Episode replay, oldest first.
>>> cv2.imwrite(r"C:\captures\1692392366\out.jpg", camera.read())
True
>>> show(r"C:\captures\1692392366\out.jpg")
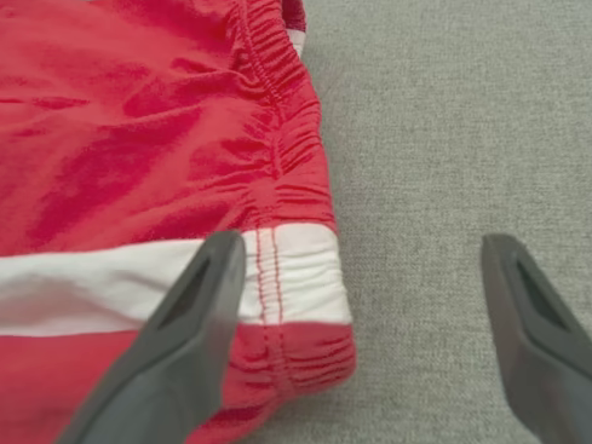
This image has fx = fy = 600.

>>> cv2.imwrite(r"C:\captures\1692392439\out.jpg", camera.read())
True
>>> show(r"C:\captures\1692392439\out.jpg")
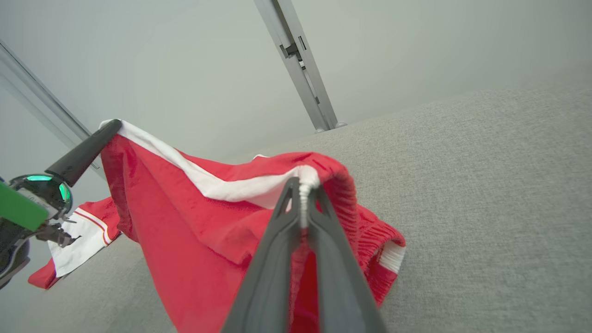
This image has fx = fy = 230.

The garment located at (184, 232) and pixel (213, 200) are 3.9 cm apart.
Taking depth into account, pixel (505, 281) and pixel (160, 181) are 28.0 cm apart.
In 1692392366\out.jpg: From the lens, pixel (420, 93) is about 23.8 cm away.
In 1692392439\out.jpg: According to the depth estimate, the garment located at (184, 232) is 19.9 cm from the camera.
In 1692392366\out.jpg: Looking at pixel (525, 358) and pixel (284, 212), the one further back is pixel (284, 212).
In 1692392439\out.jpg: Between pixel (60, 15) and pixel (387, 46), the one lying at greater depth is pixel (60, 15).
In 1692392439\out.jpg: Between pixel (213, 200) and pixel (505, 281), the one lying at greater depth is pixel (213, 200).
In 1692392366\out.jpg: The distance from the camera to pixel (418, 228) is 18.8 cm.
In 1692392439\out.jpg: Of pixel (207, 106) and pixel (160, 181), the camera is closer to pixel (160, 181).
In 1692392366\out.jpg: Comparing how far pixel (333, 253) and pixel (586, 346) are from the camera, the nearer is pixel (586, 346).
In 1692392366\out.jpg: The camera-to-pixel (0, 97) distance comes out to 22.2 cm.
